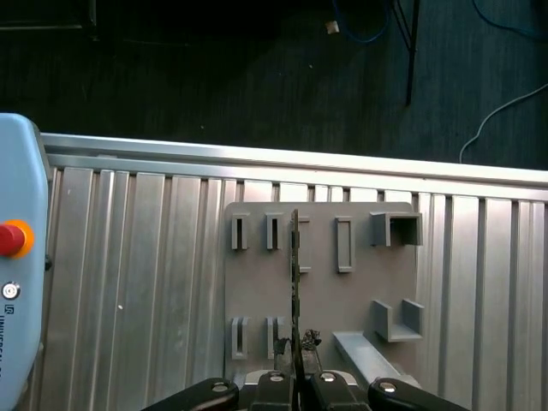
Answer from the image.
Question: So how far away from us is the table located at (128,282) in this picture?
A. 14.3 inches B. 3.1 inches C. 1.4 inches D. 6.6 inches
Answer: A. 14.3 inches

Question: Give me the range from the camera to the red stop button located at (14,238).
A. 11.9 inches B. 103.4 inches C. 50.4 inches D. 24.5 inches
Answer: A. 11.9 inches

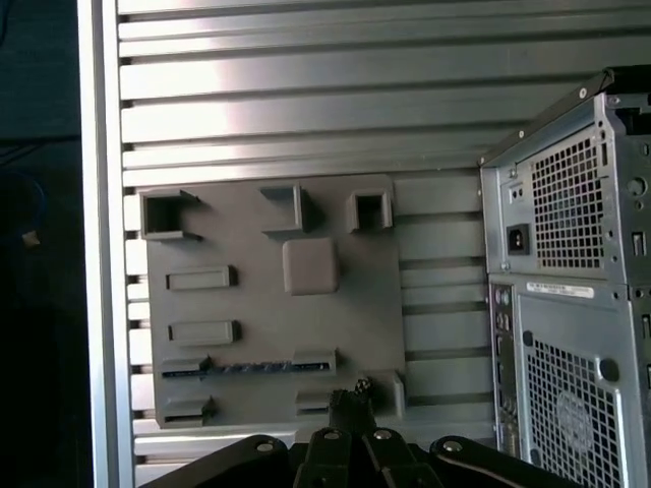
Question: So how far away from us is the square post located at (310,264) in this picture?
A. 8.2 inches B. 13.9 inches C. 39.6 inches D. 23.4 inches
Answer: A. 8.2 inches

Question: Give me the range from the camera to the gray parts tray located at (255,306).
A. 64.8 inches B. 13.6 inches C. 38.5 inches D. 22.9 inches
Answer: B. 13.6 inches

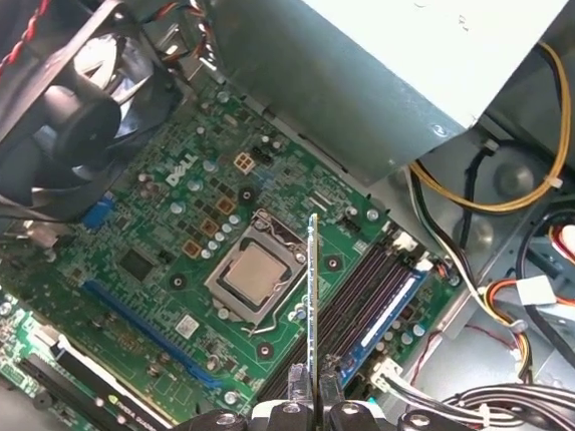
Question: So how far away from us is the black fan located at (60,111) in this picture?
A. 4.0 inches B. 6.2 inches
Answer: B. 6.2 inches

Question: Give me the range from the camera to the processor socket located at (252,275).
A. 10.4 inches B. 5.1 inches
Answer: A. 10.4 inches

